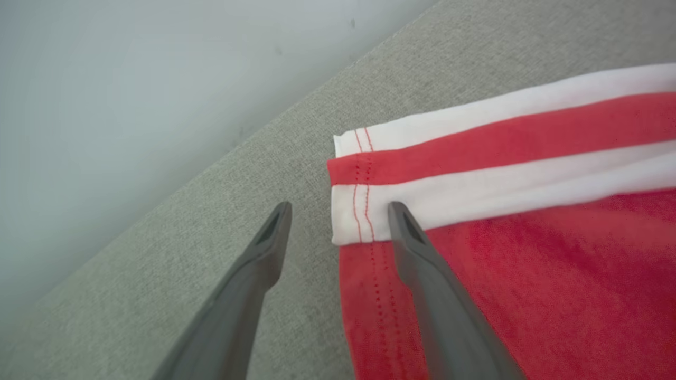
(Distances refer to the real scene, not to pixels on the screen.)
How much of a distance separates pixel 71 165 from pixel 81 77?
0.080 meters

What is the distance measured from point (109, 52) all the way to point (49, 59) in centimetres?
3.1

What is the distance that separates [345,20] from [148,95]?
17.5cm

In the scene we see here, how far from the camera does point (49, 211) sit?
0.701ft

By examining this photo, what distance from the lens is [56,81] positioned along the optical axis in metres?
0.151

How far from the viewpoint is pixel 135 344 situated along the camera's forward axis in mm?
117

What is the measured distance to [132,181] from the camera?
0.785 feet

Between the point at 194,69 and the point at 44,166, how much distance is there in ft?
0.440

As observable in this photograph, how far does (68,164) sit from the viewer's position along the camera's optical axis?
194 millimetres

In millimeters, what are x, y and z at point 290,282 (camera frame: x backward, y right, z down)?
(-109, -19, 42)

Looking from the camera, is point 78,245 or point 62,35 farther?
point 78,245

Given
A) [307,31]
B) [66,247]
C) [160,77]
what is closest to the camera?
[160,77]

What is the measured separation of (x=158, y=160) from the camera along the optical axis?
23.8 centimetres

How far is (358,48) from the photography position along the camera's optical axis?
0.265m

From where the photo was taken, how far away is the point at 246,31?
193mm

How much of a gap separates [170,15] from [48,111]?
0.103 m

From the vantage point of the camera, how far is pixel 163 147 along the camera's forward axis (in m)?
0.230

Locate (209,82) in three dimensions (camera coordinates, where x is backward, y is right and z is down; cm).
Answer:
(-20.8, -10.2, -8.2)

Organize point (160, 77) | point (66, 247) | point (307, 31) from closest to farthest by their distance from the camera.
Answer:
point (160, 77), point (307, 31), point (66, 247)

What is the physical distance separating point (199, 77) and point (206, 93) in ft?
0.051

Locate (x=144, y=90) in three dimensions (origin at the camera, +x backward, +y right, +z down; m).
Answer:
(-0.185, -0.139, -0.068)

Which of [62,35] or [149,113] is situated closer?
[62,35]

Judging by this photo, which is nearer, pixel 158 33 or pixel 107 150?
pixel 158 33
